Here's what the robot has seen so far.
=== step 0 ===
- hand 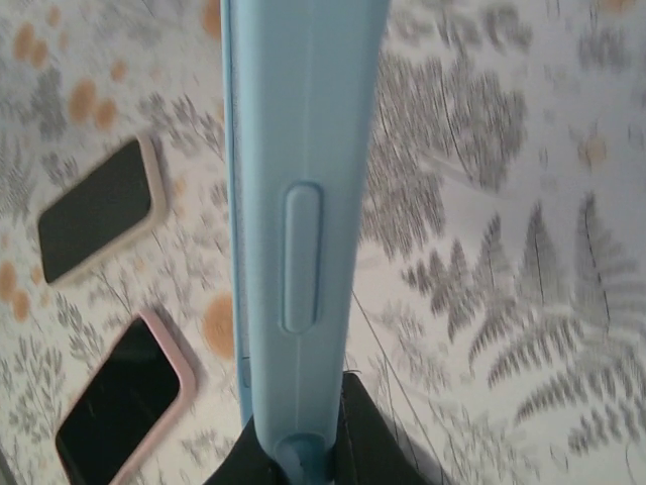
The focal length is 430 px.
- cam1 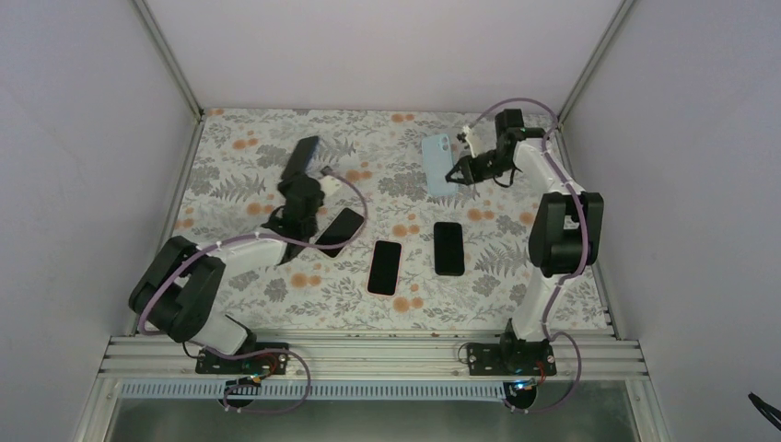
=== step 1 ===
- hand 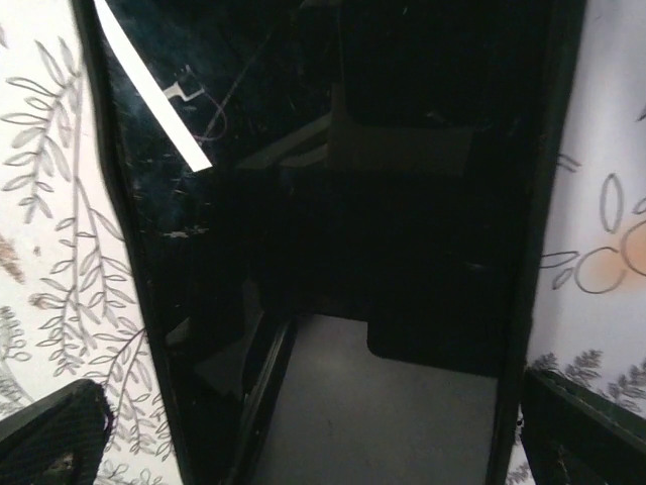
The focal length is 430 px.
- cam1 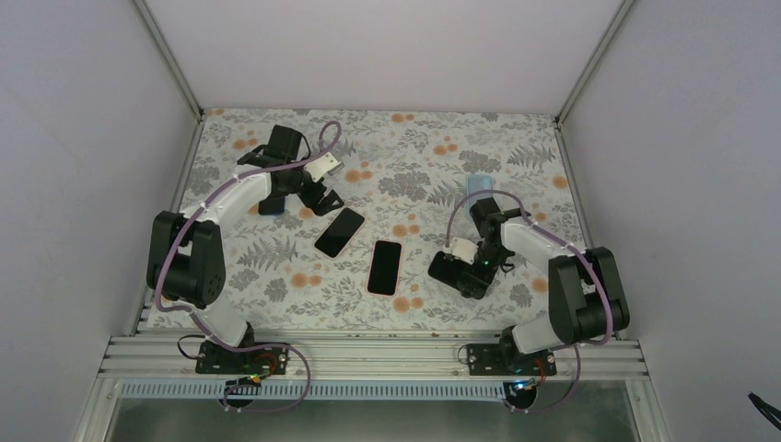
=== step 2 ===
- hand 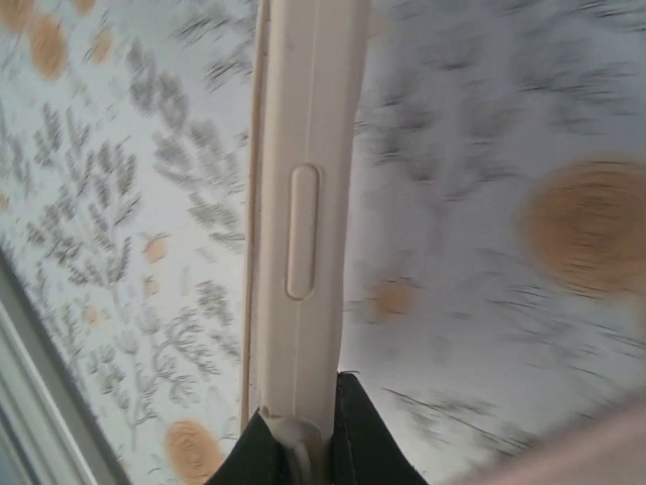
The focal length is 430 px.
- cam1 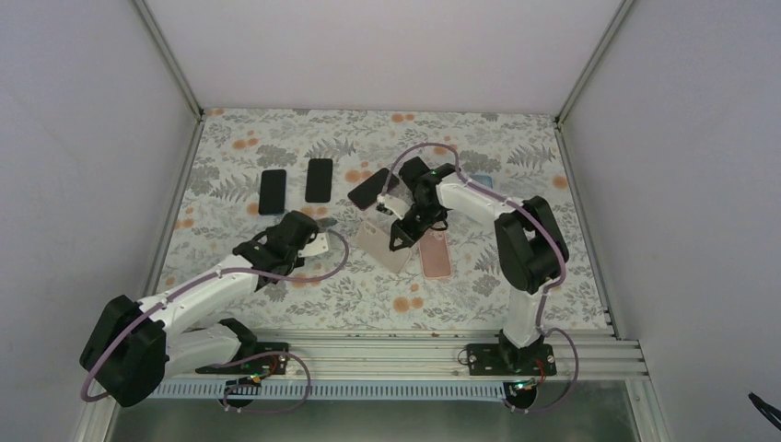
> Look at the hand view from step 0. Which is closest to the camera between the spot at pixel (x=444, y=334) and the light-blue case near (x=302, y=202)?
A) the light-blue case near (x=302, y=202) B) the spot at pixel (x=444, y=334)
A
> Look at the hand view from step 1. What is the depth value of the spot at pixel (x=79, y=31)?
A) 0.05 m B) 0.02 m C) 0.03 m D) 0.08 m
D
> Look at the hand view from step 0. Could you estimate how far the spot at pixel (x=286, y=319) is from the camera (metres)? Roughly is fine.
0.05 m
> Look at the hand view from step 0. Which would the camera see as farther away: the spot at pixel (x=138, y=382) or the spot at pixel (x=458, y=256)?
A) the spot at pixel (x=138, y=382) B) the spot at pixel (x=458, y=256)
A
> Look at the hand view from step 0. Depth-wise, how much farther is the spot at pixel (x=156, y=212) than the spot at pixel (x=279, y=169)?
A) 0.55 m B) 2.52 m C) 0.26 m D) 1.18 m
C
